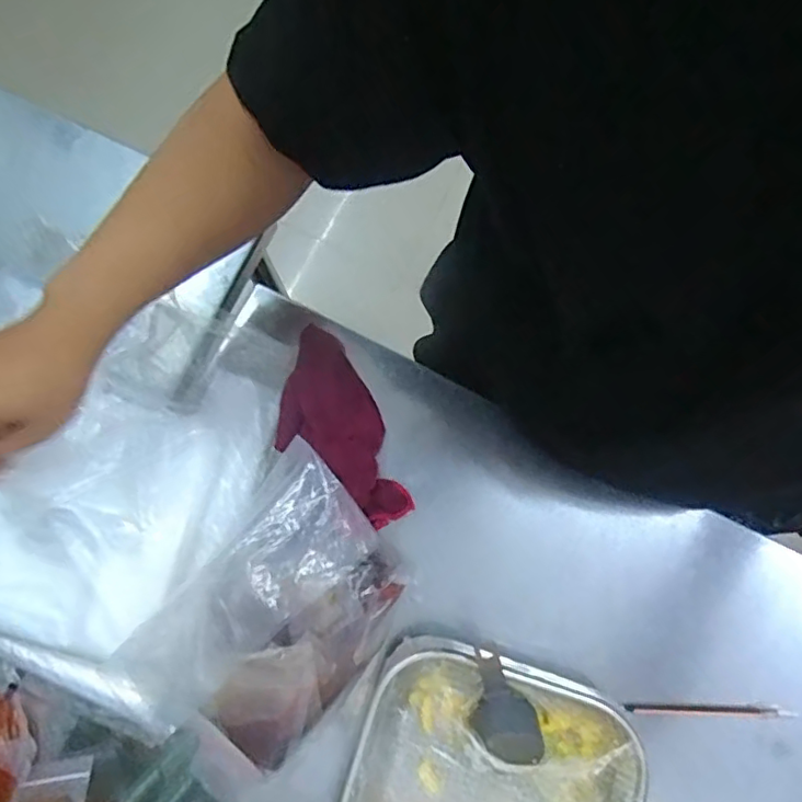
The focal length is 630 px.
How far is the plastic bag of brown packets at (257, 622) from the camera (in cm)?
48.7
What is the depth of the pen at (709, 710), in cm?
52.4
